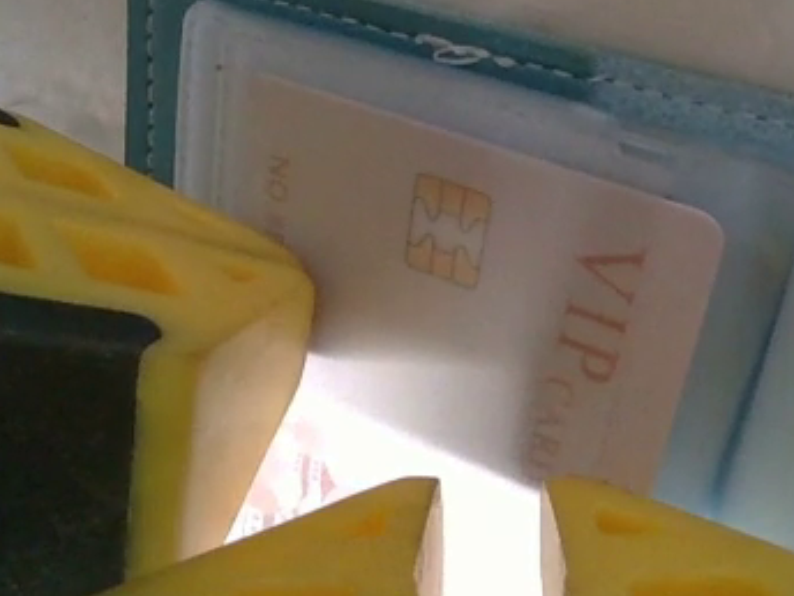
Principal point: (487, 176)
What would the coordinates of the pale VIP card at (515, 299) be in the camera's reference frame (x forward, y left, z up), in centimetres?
(9.6, -0.3, -1.3)

